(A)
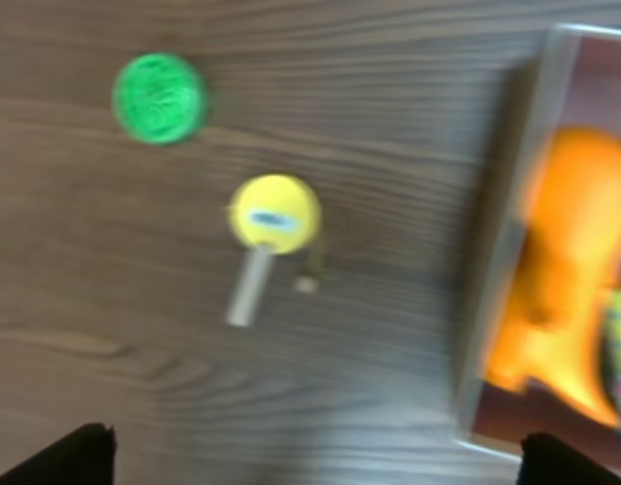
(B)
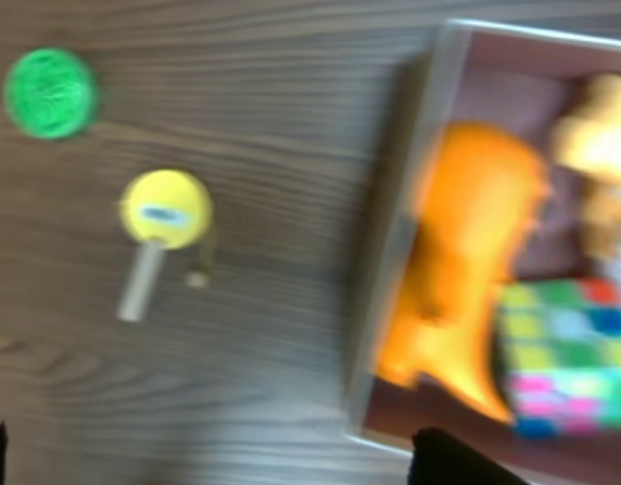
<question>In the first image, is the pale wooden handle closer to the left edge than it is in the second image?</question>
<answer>No</answer>
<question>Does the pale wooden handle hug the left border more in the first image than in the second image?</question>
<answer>No</answer>
